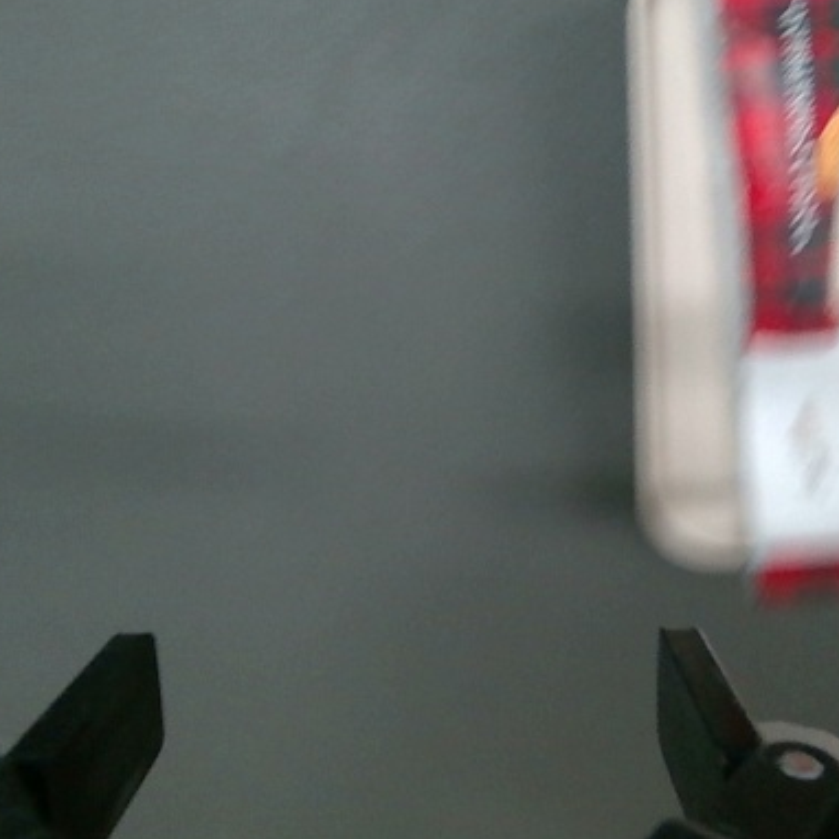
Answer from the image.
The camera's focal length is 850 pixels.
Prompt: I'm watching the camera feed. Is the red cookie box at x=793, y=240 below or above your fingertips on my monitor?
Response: Above

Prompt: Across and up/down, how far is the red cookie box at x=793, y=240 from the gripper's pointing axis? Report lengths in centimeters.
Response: Right 11.5 cm, then up 7.3 cm

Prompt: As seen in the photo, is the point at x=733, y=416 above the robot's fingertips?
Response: Yes

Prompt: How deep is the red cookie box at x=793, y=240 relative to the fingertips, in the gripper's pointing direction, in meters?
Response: 0.115 m

